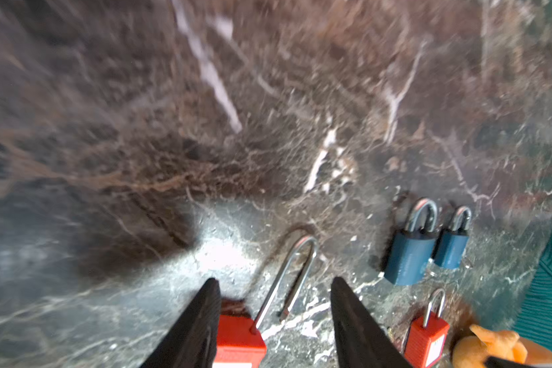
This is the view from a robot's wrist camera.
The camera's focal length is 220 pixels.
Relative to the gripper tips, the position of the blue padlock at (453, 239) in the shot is higher.
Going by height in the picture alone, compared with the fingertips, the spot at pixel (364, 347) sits lower.
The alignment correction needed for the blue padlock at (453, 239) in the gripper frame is 0.18 m to the right and 0.08 m down.
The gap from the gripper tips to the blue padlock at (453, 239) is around 0.22 m.
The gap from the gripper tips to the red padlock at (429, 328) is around 0.25 m.
